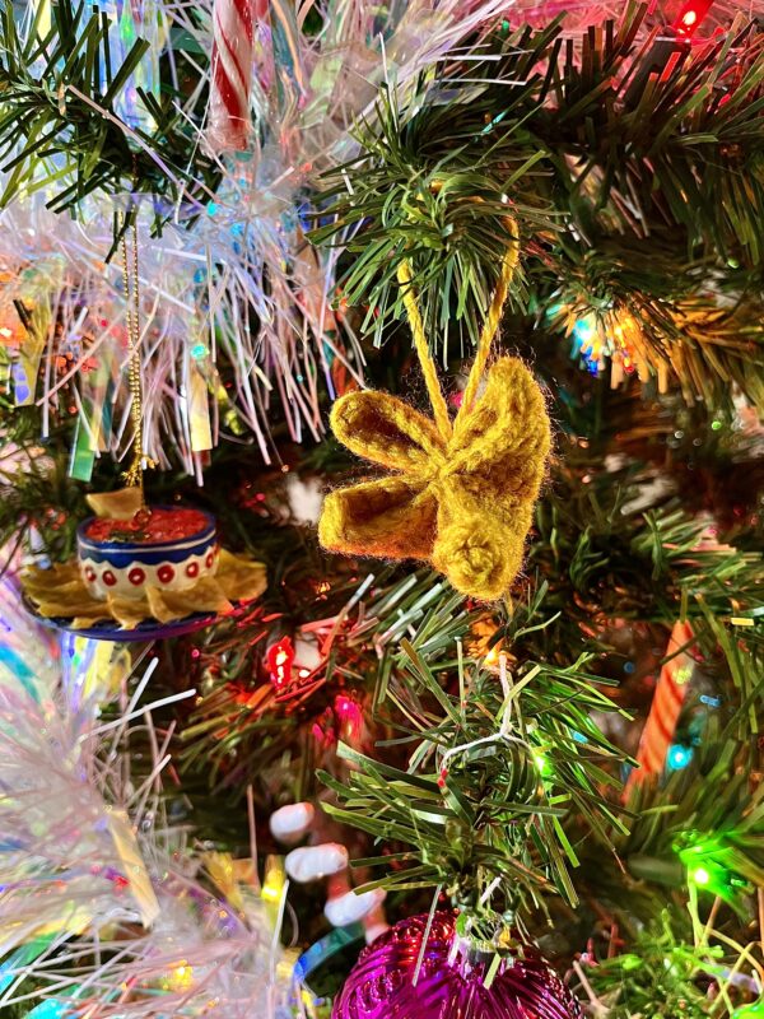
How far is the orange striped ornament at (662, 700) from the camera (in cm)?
46.2
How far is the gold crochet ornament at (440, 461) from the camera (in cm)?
24.6
